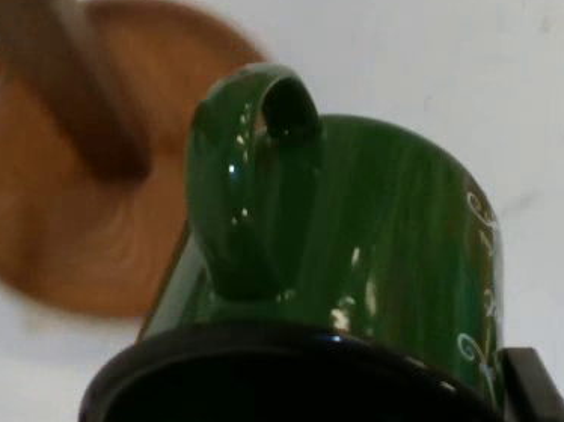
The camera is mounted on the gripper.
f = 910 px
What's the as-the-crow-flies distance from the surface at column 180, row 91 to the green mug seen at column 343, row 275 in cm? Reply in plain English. That's roughly 27.1 cm.
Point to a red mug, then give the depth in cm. There isn't a red mug in this view.
